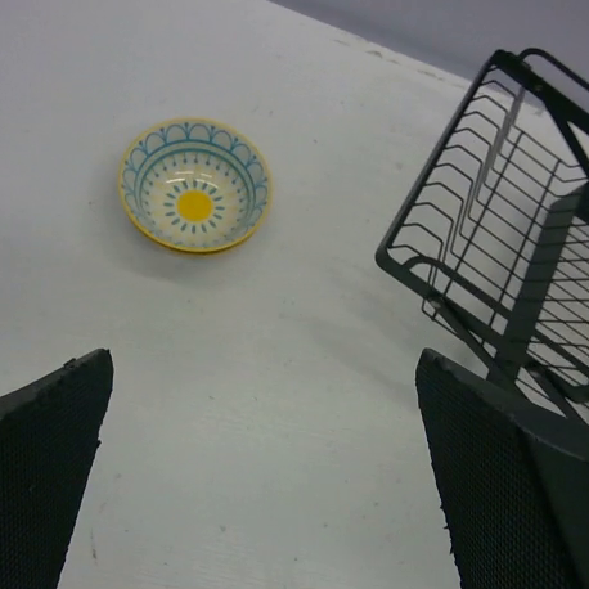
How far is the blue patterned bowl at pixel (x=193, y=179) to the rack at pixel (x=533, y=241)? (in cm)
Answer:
38.1
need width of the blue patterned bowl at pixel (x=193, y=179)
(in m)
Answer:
0.122
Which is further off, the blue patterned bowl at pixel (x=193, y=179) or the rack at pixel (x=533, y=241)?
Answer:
rack
